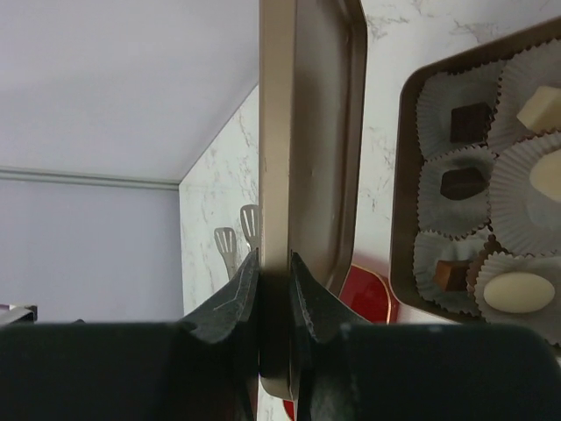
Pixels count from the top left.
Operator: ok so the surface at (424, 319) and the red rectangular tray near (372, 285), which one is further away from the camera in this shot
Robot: the red rectangular tray near (372, 285)
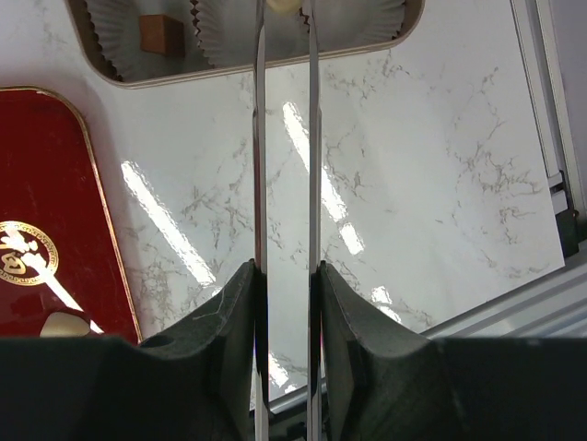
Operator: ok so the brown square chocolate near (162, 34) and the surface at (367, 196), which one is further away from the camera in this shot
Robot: the surface at (367, 196)
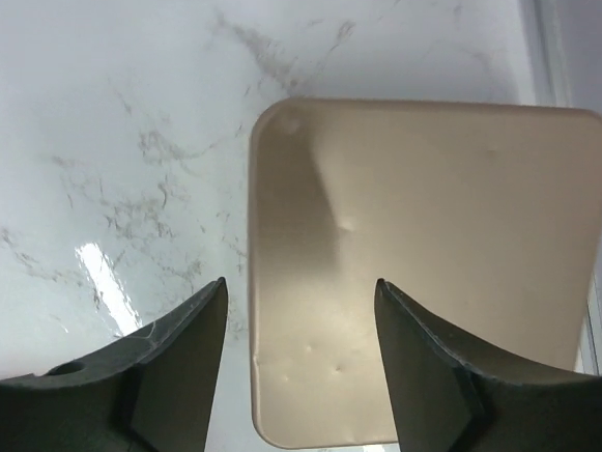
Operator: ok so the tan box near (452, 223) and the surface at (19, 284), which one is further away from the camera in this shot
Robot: the surface at (19, 284)
